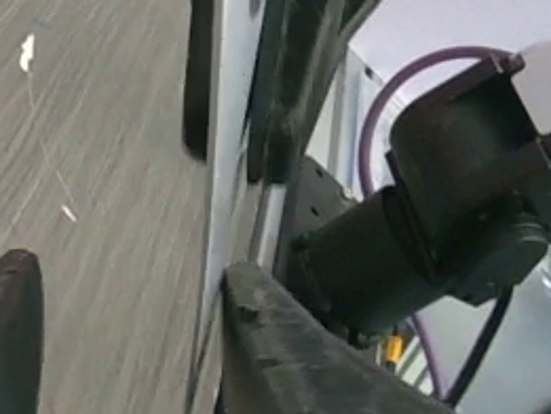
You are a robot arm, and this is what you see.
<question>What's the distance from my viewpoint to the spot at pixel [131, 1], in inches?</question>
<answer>20.8</answer>
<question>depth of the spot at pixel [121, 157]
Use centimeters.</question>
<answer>43.4</answer>
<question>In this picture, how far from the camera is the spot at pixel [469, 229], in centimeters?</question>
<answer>41.8</answer>
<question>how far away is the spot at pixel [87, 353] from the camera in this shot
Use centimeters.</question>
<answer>34.7</answer>
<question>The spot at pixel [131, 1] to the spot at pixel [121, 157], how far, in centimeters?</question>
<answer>13.6</answer>
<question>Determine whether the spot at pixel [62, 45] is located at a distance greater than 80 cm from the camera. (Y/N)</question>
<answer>N.</answer>
